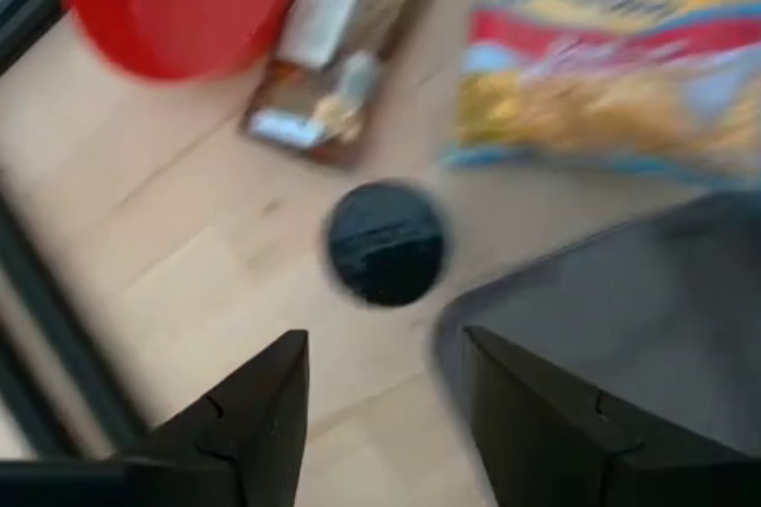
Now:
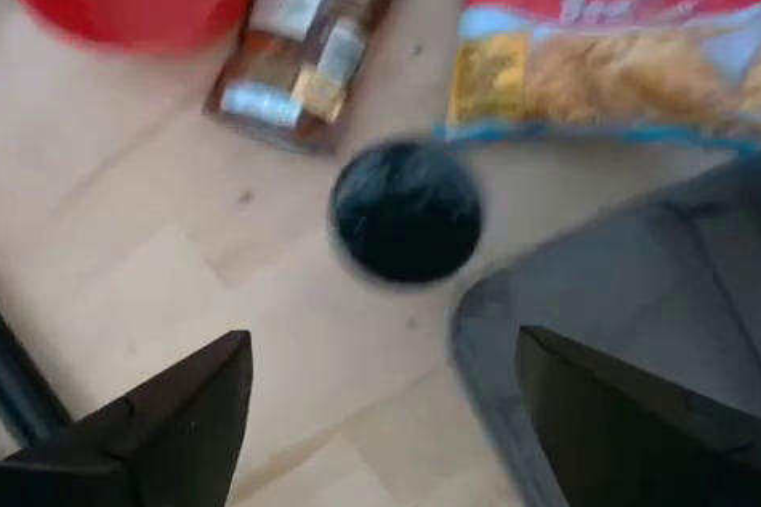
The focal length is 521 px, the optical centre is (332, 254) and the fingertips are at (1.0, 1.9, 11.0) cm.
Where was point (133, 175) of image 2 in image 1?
[178, 184]
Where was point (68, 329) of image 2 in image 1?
[123, 317]
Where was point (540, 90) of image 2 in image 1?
[533, 122]
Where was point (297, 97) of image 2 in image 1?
[315, 122]
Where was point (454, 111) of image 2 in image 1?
[458, 135]
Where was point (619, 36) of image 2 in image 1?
[602, 76]
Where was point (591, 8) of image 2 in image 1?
[580, 50]
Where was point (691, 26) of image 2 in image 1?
[670, 69]
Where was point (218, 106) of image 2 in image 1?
[249, 129]
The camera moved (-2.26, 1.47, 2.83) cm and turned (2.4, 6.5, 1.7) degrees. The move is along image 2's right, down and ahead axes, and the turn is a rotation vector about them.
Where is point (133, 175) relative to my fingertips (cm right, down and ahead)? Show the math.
Same point in image 1: (178, 184)
Lens distortion: small
Without the rotation = (178, 184) rotated by (-2.4, -6.5, -1.7) degrees = (110, 209)
Parallax in y = 209 − 175 = 34 px
Pixels from centre = 209 − 254 = -45 px
Depth = (focal length × move down − pixels from centre × move ahead) ÷ parallax = (521 × 1.47 − (-45) × 2.83) ÷ 34 = (765.87 − (-127.35)) ÷ 34 = 893.22 ÷ 34 = 26.3 cm
Right of the camera = (x − centre x) × depth ÷ focal length = (133 − 332) × 26.3 ÷ 521 = -10.0 cm
Down from the camera = (y − centre y) × depth ÷ focal length = (175 − 254) × 26.3 ÷ 521 = -4.0 cm
From the fingertips = (right, down, depth) − fingertips = (-10.0, -4.0, 26.3) − (1.0, 1.9, 11.0) = (-11.0, -5.9, 15.3) cm
Is that point where the fingertips would close? no
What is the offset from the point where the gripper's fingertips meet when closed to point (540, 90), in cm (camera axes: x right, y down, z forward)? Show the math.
Same point in image 1: (533, 122)
Lens distortion: small
Without the rotation = (533, 122) rotated by (-2.4, -6.5, -1.7) degrees = (463, 144)
Parallax in x = 463 − 540 = -77 px
Pixels from centre = 463 − 332 = 131 px
Depth = (focal length × move right − pixels from centre × move ahead) ÷ parallax = (521 × (-2.26) − 131 × 2.83) ÷ (-77) = (-1177.46 − 370.73) ÷ (-77) = -1548.19 ÷ (-77) = 20.1 cm
Right of the camera = (x − centre x) × depth ÷ focal length = (540 − 332) × 20.1 ÷ 521 = 8.0 cm
Down from the camera = (y − centre y) × depth ÷ focal length = (90 − 254) × 20.1 ÷ 521 = -6.3 cm
From the fingertips = (right, down, depth) − fingertips = (8.0, -6.3, 20.1) − (1.0, 1.9, 11.0) = (7.0, -8.2, 9.1) cm
Is that point where the fingertips would close? no
